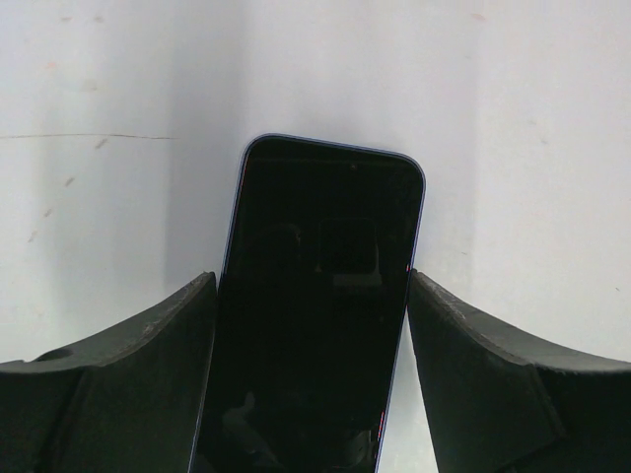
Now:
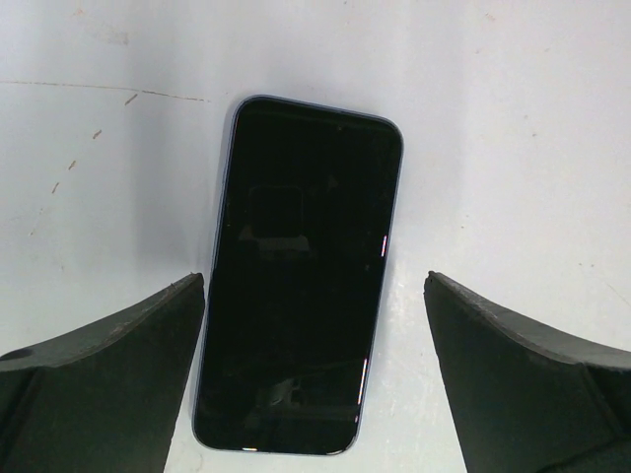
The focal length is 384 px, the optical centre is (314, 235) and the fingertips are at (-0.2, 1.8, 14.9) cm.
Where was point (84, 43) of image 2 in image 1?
[54, 94]
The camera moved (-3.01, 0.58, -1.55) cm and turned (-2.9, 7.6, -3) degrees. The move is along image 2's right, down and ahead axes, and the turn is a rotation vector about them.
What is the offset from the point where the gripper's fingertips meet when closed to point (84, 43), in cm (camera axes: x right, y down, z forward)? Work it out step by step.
Same point in image 1: (54, 94)
Lens distortion: small
Corrected for the turn = (54, 94) rotated by (2.9, -7.6, 3) degrees = (-26, 38)
Parallax in x = -26 - 84 = -110 px
Pixels from centre = -26 - 314 = -340 px
Depth = (focal length * move right - pixels from centre * move ahead) / parallax = (384 * (-3.01) - (-340) * (-1.55)) / (-110) = (-1155.84 - 527) / (-110) = -1682.84 / (-110) = 15.3 cm
Right of the camera = (x - centre x) * depth / focal length = (84 - 314) * 15.3 / 384 = -9.2 cm
Down from the camera = (y - centre y) * depth / focal length = (43 - 235) * 15.3 / 384 = -7.7 cm
From the fingertips = (right, down, depth) - fingertips = (-9.2, -7.7, 15.3) - (-0.2, 1.8, 14.9) = (-9.0, -9.5, 0.4) cm
Would the fingertips close on that exact spot? no
